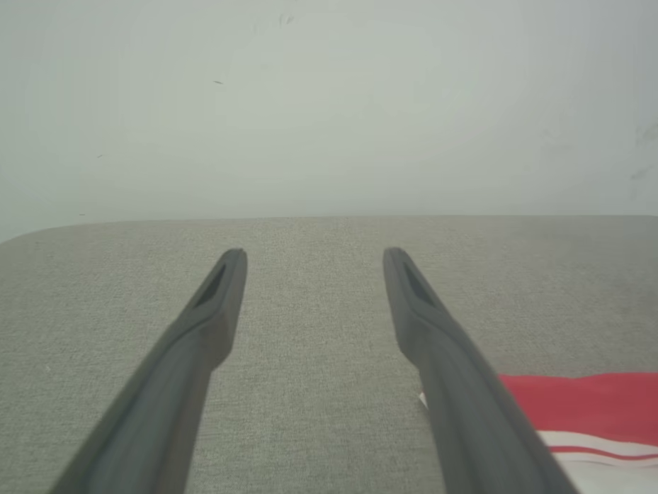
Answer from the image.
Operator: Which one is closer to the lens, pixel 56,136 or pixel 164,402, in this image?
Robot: pixel 164,402
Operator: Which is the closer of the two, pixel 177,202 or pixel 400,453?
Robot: pixel 400,453
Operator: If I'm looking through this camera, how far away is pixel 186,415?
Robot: 65 mm
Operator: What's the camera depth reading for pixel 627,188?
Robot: 736 mm
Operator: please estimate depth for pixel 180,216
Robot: 659 mm
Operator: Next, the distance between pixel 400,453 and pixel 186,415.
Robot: 192 mm
